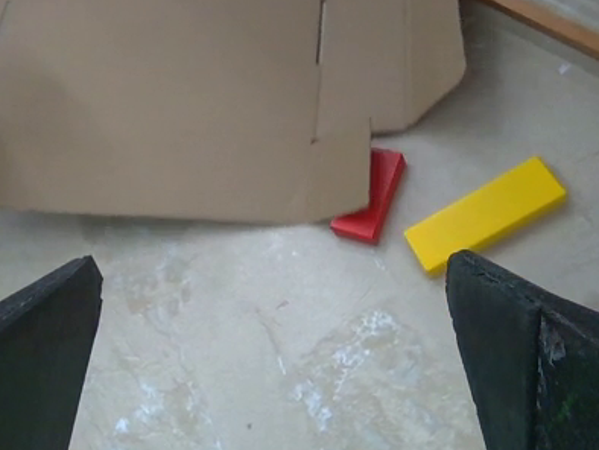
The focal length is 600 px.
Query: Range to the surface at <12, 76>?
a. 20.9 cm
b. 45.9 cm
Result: b
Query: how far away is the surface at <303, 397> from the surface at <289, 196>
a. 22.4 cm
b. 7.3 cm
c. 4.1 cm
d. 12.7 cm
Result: d
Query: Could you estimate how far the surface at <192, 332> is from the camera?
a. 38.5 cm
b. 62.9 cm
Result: a
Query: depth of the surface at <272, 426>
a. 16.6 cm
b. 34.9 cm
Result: b
